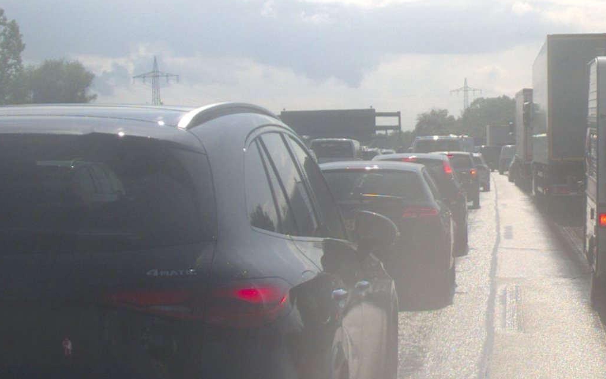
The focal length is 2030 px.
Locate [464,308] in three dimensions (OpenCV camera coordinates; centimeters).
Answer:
(154, 112, 1932)

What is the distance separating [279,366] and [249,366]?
0.09 meters

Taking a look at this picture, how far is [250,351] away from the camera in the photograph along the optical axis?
549 centimetres

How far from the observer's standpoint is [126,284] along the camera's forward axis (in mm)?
5521

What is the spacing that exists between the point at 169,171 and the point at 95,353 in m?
0.65

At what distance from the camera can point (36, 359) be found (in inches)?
221

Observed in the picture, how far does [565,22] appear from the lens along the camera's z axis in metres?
43.9

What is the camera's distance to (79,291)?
18.0 ft

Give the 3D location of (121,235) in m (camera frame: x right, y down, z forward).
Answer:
(-0.58, 0.15, 6.51)

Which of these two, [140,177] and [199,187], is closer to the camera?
[140,177]

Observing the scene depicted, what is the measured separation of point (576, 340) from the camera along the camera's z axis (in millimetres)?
16094

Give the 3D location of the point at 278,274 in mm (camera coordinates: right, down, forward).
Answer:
(-66, 230, 5554)

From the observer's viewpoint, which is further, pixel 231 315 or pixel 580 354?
pixel 580 354

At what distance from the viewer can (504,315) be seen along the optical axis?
18.4m

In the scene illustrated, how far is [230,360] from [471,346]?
10271 mm

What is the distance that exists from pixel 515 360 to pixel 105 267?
9.39 m

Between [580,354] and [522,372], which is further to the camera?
[580,354]

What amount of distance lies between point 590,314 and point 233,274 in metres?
12.5

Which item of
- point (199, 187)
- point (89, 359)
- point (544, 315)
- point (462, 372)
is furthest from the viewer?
point (544, 315)

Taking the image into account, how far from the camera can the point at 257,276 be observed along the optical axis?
5484 millimetres

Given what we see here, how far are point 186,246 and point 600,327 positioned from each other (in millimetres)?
12556

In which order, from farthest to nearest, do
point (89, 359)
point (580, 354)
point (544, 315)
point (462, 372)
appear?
1. point (544, 315)
2. point (580, 354)
3. point (462, 372)
4. point (89, 359)

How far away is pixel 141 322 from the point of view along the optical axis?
5.51 meters
